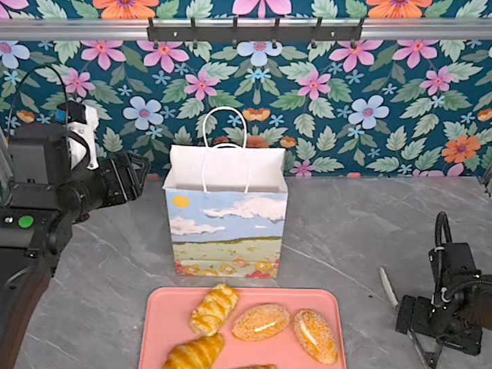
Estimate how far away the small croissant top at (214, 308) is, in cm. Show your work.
Opposite edges: (199, 331), (228, 285)
Actual span ≈ 10.8 cm
Span in the image = √((228 − 199)² + (331 − 285)²) = 54 px
Focal length ≈ 500 px
Depth = focal length × actual span ÷ span in the image = 500 × 10.8 ÷ 54 = 100.0 cm
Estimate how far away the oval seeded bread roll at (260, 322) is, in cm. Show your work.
Opposite edges: (230, 322), (289, 322)
Actual span ≈ 11.0 cm
Span in the image = 289 − 230 = 59 px
Depth = focal length × actual span ÷ span in the image = 500 × 11.0 ÷ 59 = 93.2 cm
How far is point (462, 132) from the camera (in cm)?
116.2
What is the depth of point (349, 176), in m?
1.264
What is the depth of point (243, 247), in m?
0.970
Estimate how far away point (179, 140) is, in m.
1.185
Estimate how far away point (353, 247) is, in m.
1.111
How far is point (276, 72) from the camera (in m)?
1.044
